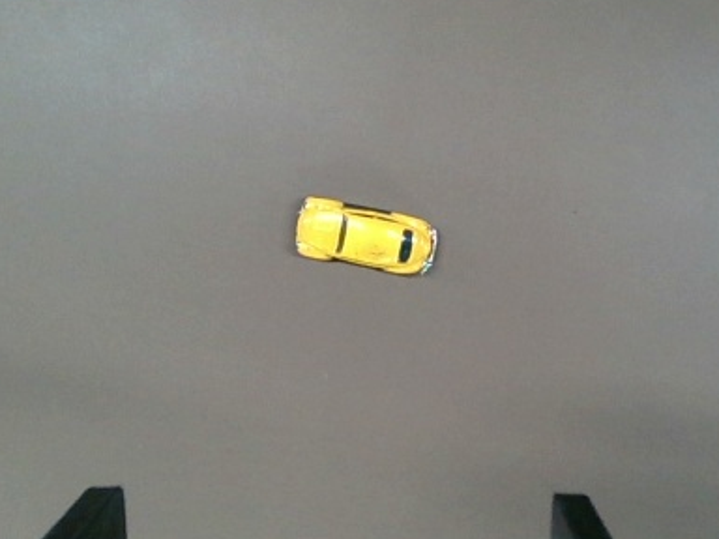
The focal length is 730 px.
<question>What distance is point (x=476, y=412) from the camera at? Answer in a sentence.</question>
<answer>The distance between the lens and point (x=476, y=412) is 59.4 cm.</answer>
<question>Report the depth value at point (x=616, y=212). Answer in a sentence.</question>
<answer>Point (x=616, y=212) is at a depth of 56.7 cm.</answer>
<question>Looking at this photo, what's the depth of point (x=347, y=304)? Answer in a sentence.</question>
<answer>In this image, the depth of point (x=347, y=304) is roughly 59.2 cm.</answer>
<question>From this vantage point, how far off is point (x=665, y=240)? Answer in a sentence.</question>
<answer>Point (x=665, y=240) lies at roughly 56.7 cm from the camera.</answer>
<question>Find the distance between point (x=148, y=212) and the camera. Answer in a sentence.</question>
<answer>The distance between the lens and point (x=148, y=212) is 59.5 cm.</answer>
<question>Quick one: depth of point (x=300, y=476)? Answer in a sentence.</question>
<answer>The range from the camera to point (x=300, y=476) is 61.1 cm.</answer>
